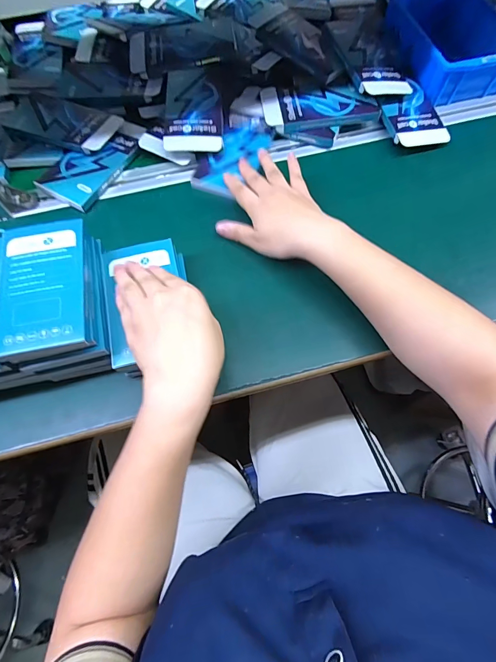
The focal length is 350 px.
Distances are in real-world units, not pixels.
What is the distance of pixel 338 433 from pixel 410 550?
331 millimetres

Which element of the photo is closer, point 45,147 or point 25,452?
point 25,452

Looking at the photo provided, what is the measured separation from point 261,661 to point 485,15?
0.787 meters

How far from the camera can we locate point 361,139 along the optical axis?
19.12 inches

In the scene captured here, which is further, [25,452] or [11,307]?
[25,452]

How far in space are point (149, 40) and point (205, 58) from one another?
0.306ft

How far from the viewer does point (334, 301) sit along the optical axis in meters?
0.370

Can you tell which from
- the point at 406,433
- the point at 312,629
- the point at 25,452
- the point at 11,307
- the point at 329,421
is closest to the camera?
the point at 312,629

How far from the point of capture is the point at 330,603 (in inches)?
8.34

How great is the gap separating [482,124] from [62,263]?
22.00 inches

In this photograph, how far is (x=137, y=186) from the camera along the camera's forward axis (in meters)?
0.475

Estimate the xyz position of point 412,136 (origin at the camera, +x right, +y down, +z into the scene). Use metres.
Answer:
(0.218, -0.258, 0.459)

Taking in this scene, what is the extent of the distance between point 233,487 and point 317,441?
0.160 metres

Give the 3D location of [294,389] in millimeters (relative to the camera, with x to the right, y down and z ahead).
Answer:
(81, 100, 596)

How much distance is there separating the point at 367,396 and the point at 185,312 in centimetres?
86.7

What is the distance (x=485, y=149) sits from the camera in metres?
0.464

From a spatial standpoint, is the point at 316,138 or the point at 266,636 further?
the point at 316,138

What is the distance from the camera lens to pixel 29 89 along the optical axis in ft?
1.678

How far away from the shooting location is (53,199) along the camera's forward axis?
17.83 inches

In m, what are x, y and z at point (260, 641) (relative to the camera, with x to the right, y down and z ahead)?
(0.008, 0.185, 0.207)

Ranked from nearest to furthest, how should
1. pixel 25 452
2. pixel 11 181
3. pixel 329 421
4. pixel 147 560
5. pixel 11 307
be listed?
pixel 147 560 < pixel 11 307 < pixel 25 452 < pixel 11 181 < pixel 329 421

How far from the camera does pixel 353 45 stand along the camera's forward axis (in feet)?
1.589

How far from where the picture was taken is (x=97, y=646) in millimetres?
239
